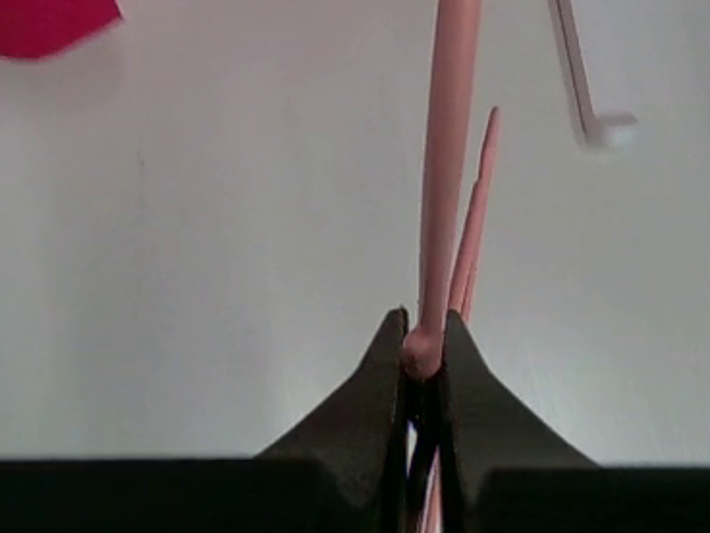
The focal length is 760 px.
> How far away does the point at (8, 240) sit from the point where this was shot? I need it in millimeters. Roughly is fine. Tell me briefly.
Its depth is about 452 millimetres.
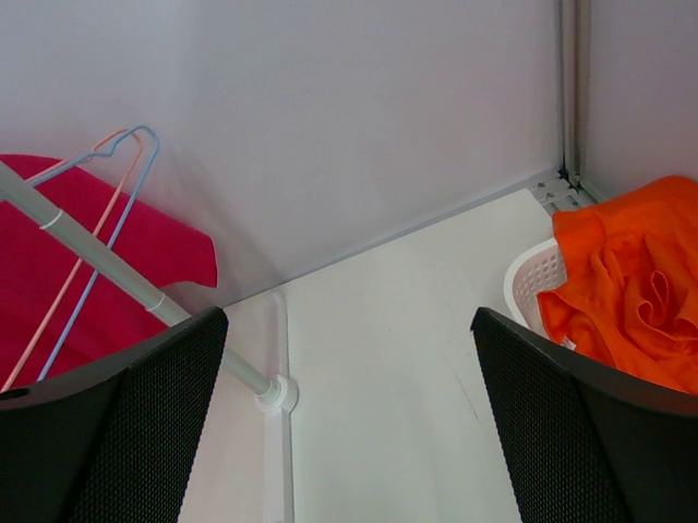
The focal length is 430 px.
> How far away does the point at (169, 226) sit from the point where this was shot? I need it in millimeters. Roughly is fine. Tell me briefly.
Its depth is about 639 millimetres.
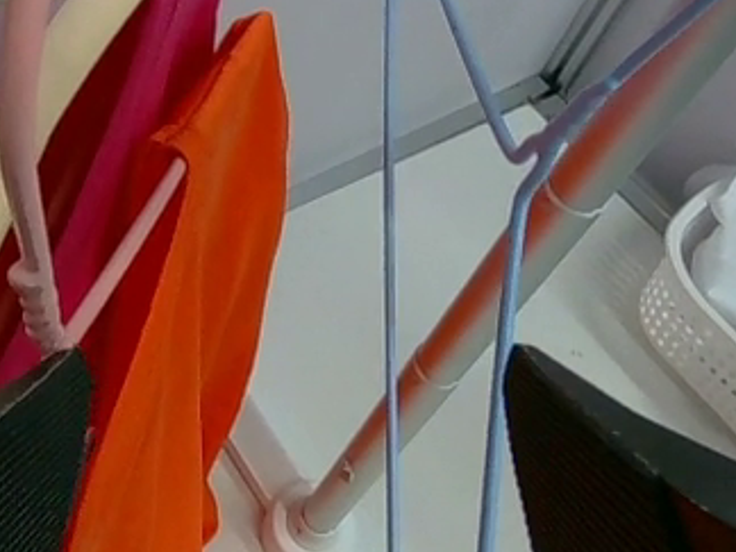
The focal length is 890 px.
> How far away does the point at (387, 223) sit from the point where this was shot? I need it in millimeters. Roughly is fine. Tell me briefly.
Its depth is about 750 millimetres.
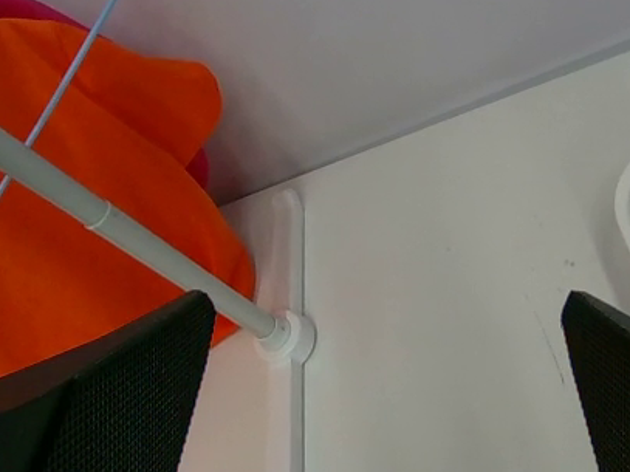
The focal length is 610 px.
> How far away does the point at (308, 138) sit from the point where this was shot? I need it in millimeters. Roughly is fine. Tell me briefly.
Its depth is about 733 millimetres.
